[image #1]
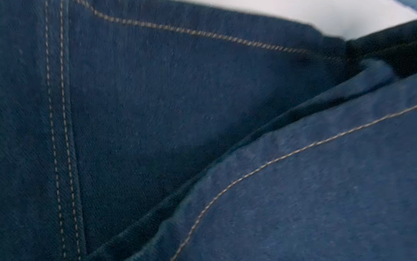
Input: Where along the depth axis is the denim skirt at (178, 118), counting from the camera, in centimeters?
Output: About 13.9 centimetres from the camera.
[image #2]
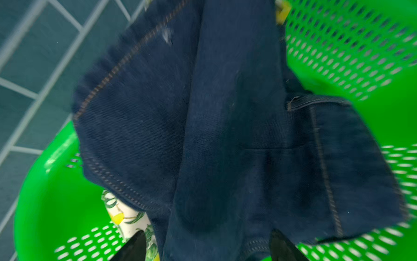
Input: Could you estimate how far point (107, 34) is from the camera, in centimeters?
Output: Maybe 23.0 centimetres.
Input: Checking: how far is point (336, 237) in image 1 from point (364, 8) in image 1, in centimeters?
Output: approx 17.7 centimetres
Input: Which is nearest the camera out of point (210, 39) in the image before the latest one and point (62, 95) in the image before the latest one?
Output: Point (62, 95) in the image before the latest one is closer.
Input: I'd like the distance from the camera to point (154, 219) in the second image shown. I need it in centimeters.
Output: Approximately 16.8 centimetres.
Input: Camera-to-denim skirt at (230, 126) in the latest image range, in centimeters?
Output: I'd estimate 11.7 centimetres.
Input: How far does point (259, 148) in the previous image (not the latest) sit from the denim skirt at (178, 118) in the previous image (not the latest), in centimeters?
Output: Approximately 4.2 centimetres.
